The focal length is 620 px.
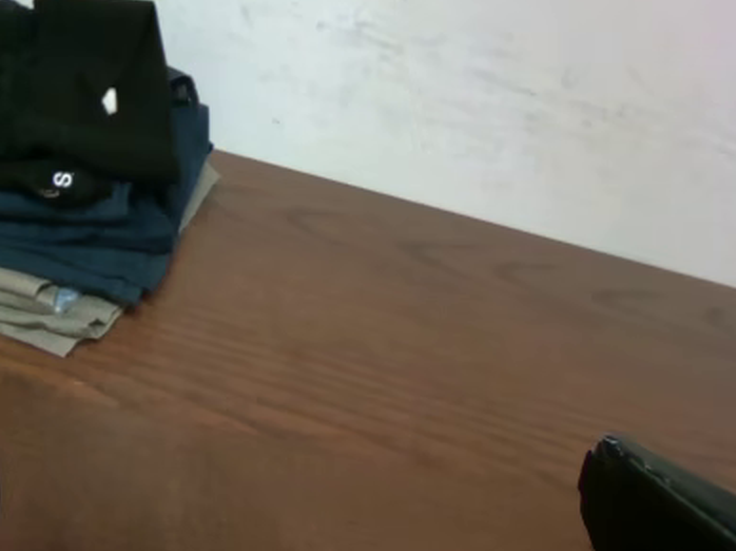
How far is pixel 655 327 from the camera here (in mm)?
612

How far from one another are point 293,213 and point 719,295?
506 millimetres

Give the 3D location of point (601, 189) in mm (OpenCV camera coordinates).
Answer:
(240, -91, 673)

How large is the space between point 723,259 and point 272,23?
0.562 meters

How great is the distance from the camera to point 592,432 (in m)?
0.436

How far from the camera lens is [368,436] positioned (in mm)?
354

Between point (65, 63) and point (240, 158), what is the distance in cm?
24.2

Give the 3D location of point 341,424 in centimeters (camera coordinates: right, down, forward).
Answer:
(-1.6, 8.4, 35.3)

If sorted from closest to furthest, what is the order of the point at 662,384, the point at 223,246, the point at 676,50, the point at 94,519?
1. the point at 94,519
2. the point at 223,246
3. the point at 662,384
4. the point at 676,50

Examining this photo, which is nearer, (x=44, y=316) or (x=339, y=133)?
(x=44, y=316)

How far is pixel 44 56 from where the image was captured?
375 millimetres

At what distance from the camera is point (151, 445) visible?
0.963 feet

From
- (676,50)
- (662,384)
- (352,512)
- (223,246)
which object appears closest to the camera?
(352,512)

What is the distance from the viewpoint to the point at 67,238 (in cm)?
33.9

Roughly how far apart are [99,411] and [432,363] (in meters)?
0.224

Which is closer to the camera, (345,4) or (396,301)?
(396,301)

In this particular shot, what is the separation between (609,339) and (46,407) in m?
0.453

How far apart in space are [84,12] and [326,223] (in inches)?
10.18

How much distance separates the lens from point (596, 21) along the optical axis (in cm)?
57.4

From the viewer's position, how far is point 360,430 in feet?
1.168

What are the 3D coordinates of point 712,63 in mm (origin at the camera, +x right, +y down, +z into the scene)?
(320, -199, 612)

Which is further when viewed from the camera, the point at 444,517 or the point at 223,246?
the point at 223,246

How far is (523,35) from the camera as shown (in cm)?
57.1
